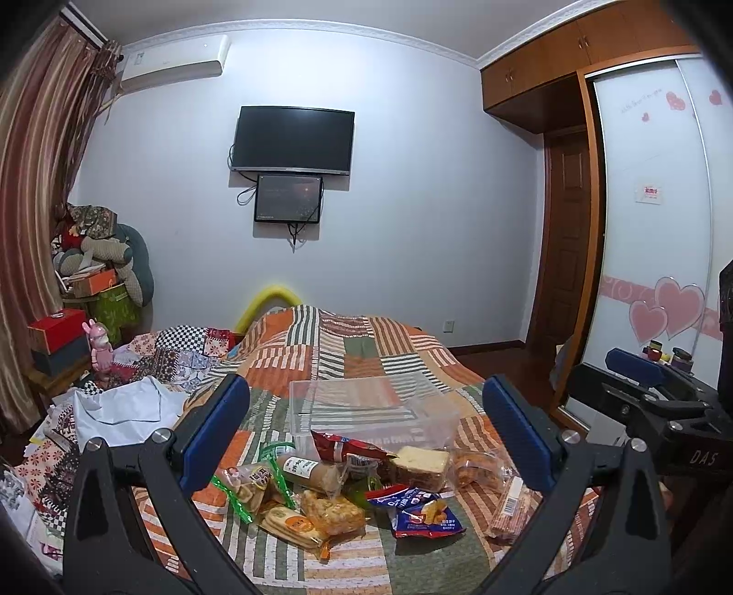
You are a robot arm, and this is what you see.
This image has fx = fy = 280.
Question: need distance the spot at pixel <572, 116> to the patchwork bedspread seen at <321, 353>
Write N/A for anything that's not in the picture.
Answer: 2313 millimeters

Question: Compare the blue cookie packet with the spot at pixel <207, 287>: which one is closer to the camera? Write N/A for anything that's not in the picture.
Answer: the blue cookie packet

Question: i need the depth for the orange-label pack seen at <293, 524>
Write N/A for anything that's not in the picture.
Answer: 221 millimeters

